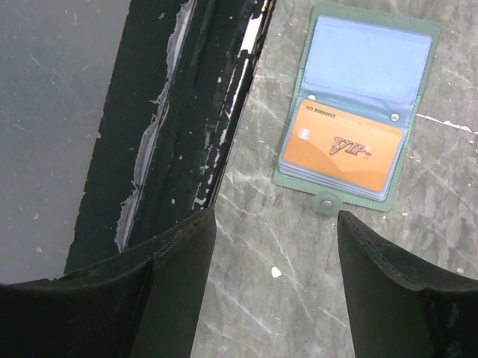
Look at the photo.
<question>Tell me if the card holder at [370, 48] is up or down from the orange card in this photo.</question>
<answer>Up.</answer>
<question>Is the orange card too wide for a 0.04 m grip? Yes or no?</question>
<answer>Yes.</answer>
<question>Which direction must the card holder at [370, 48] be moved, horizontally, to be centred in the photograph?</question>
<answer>Left.</answer>
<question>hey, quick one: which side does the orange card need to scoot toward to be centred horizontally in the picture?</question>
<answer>Left.</answer>
